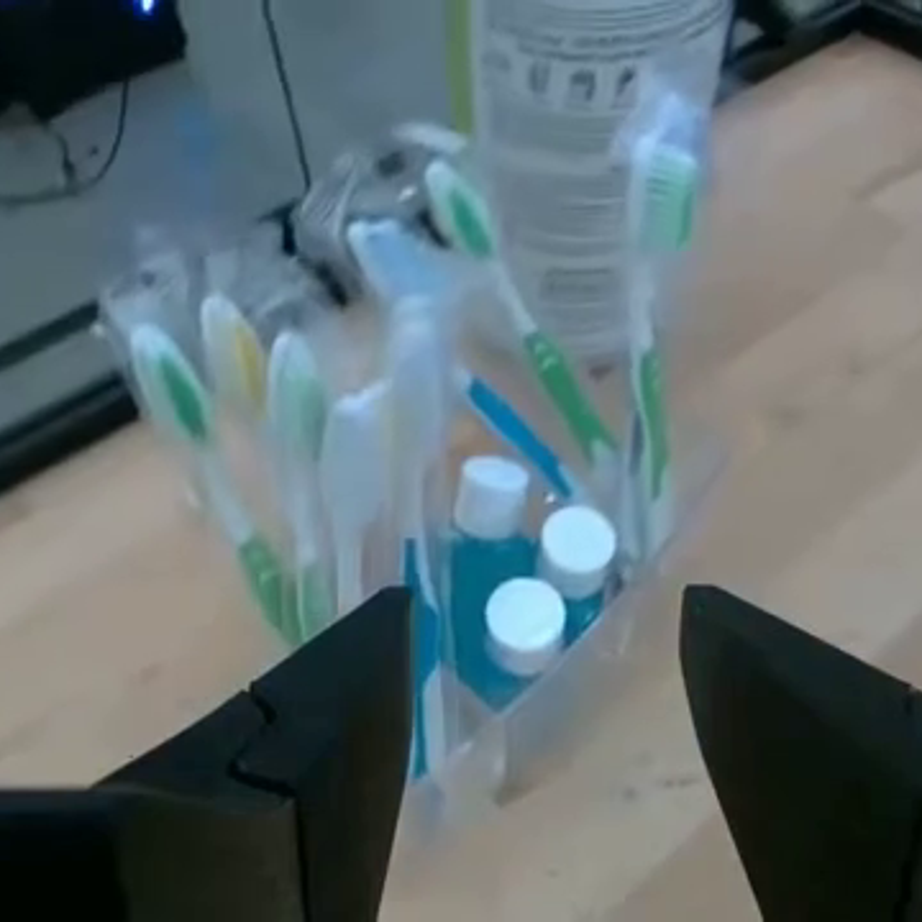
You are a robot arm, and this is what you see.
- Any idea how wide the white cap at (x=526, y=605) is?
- 2.2 cm or so.
